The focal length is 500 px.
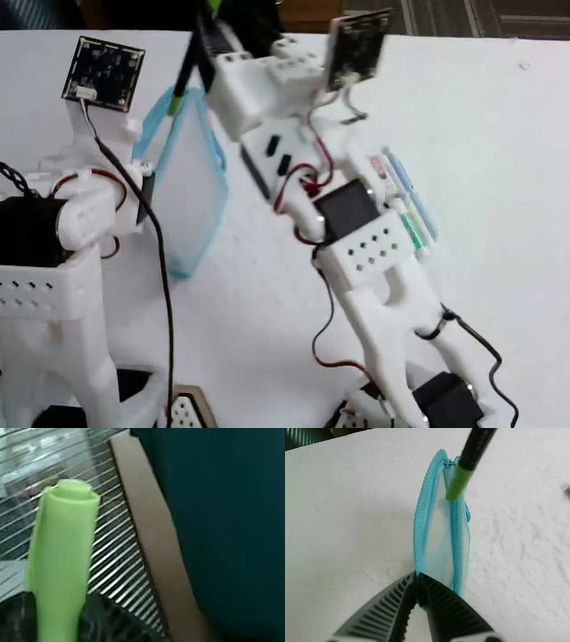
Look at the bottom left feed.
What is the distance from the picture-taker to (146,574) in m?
1.346

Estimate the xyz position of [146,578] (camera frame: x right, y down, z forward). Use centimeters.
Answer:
(1.1, 11.5, 134.5)

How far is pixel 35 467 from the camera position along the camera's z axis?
104.5cm

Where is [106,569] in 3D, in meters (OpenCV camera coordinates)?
(-0.088, 0.083, 1.204)

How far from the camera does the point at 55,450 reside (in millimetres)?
1104

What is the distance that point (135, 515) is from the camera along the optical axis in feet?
4.290

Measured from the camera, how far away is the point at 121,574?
4.114 feet

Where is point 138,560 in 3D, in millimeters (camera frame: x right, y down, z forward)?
(-12, 67, 1323)

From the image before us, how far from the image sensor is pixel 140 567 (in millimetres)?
1325

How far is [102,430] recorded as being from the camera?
1.247m

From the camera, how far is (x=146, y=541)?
1.337 metres

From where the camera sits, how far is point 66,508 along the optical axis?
12.4 centimetres
